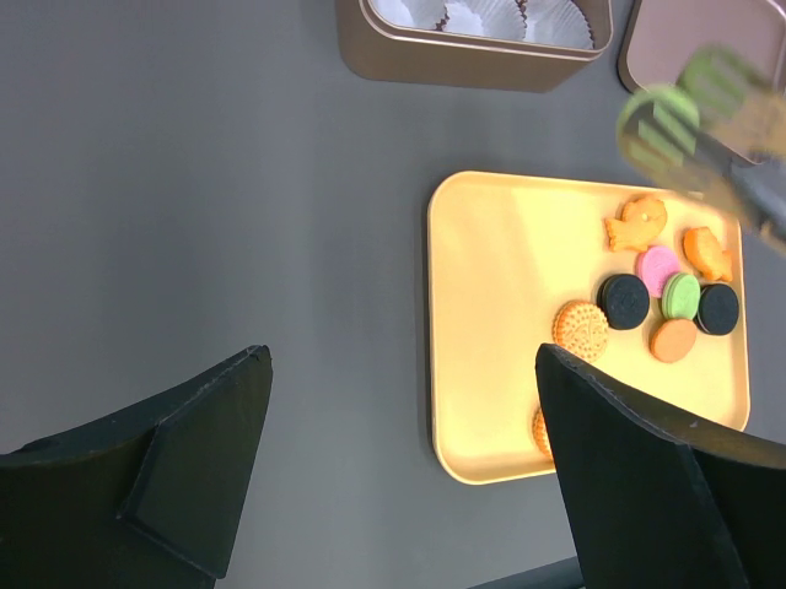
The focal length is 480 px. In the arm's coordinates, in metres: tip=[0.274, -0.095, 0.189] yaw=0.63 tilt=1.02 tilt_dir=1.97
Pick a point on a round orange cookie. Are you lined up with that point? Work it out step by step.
Round orange cookie: at (580, 324)
Spot straight below the gripper: (313, 351)
Offset right in the image ≈ 0.201 m
Offset up in the image ≈ 0.019 m
Image right, in the arm's axes = (cos(yaw), sin(yaw)) = (cos(0.63), sin(0.63)) = (0.808, 0.589)
Image up, in the arm's axes = (-sin(yaw), cos(yaw)) = (-0.589, 0.808)
Move = offset right * image right + offset up * image up = 0.201 * (0.808, 0.589) + 0.019 * (-0.589, 0.808) = (0.151, 0.134) m
New position = tip + move = (0.274, -0.095) + (0.151, 0.134) = (0.425, 0.039) m
Length of the move = sqrt(0.151^2 + 0.134^2) = 0.202 m
Lined up (within 0.02 m)? 0.202 >= 0.02, so no
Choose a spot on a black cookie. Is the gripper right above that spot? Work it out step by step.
Black cookie: at (719, 306)
Spot straight below the gripper: (313, 351)
Offset right in the image ≈ 0.349 m
Offset up in the image ≈ 0.037 m
Image right, in the arm's axes = (cos(yaw), sin(yaw)) = (cos(0.63), sin(0.63)) = (0.808, 0.589)
Image up, in the arm's axes = (-sin(yaw), cos(yaw)) = (-0.589, 0.808)
Move = offset right * image right + offset up * image up = 0.349 * (0.808, 0.589) + 0.037 * (-0.589, 0.808) = (0.260, 0.235) m
New position = tip + move = (0.274, -0.095) + (0.260, 0.235) = (0.534, 0.140) m
Length of the move = sqrt(0.260^2 + 0.235^2) = 0.350 m
Lined up (within 0.02 m)? 0.350 >= 0.02, so no
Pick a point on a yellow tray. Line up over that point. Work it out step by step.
Yellow tray: at (517, 242)
Spot straight below the gripper: (313, 351)
Offset right in the image ≈ 0.152 m
Offset up in the image ≈ 0.081 m
Image right, in the arm's axes = (cos(yaw), sin(yaw)) = (cos(0.63), sin(0.63)) = (0.808, 0.589)
Image up, in the arm's axes = (-sin(yaw), cos(yaw)) = (-0.589, 0.808)
Move = offset right * image right + offset up * image up = 0.152 * (0.808, 0.589) + 0.081 * (-0.589, 0.808) = (0.075, 0.155) m
New position = tip + move = (0.274, -0.095) + (0.075, 0.155) = (0.349, 0.060) m
Length of the move = sqrt(0.075^2 + 0.155^2) = 0.172 m
Lined up already (within 0.02 m)? 0.172 >= 0.02, so no
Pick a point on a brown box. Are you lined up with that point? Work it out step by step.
Brown box: at (381, 49)
Spot straight below the gripper: (313, 351)
Offset right in the image ≈ 0.032 m
Offset up in the image ≈ 0.188 m
Image right, in the arm's axes = (cos(yaw), sin(yaw)) = (cos(0.63), sin(0.63)) = (0.808, 0.589)
Image up, in the arm's axes = (-sin(yaw), cos(yaw)) = (-0.589, 0.808)
Move = offset right * image right + offset up * image up = 0.032 * (0.808, 0.589) + 0.188 * (-0.589, 0.808) = (-0.085, 0.171) m
New position = tip + move = (0.274, -0.095) + (-0.085, 0.171) = (0.189, 0.076) m
Length of the move = sqrt((-0.085)^2 + 0.171^2) = 0.191 m
Lined up (within 0.02 m)? 0.191 >= 0.02, so no
